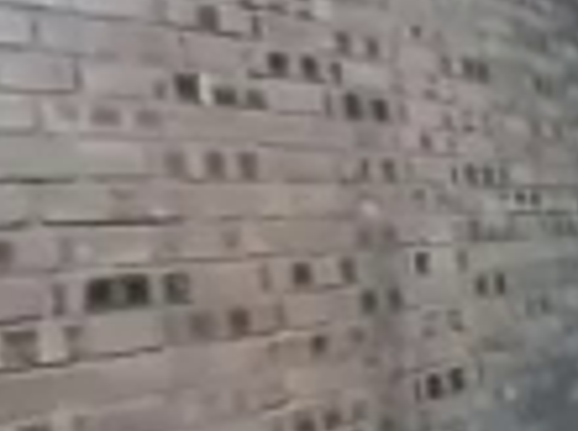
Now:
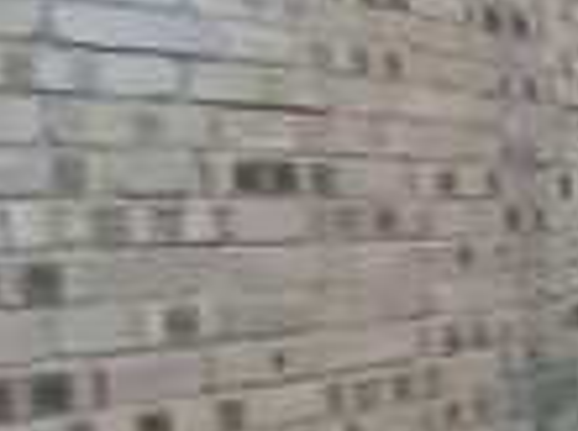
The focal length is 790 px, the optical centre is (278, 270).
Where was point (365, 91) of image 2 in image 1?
[219, 195]
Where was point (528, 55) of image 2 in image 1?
[388, 137]
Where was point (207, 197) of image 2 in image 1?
[59, 317]
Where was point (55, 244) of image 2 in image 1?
out of view
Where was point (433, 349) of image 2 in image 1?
out of view
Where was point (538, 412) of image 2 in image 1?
out of view
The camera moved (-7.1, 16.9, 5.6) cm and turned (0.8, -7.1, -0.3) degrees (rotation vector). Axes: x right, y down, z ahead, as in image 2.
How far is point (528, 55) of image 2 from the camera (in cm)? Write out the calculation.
Match in image 1: (388, 137)
Lens distortion: too large to triangulate
Depth ≈ 142.0 cm
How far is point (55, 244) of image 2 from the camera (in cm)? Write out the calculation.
Match in image 1: out of view, so can't triangulate
Depth ≈ 86.7 cm
